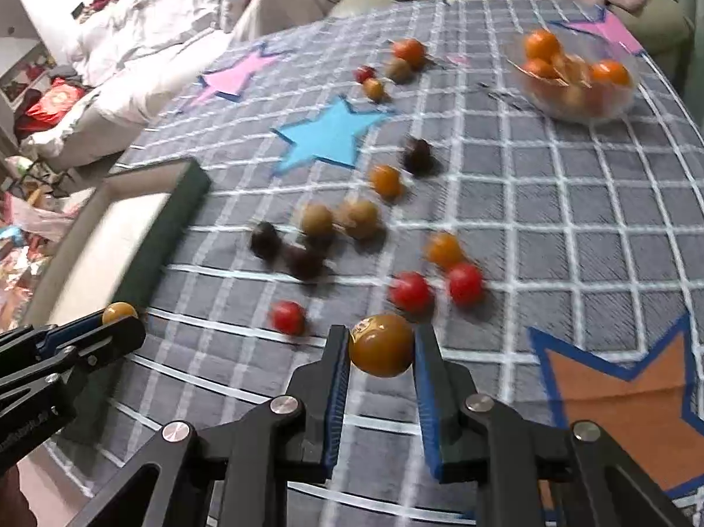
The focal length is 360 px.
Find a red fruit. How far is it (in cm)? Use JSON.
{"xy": [411, 294], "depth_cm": 19.1}
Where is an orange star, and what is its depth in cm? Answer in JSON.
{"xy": [642, 402], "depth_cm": 13.3}
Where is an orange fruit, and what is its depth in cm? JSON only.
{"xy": [541, 44], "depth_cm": 26.3}
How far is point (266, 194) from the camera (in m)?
0.296
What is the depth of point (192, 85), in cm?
55.9
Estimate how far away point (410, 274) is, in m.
0.197
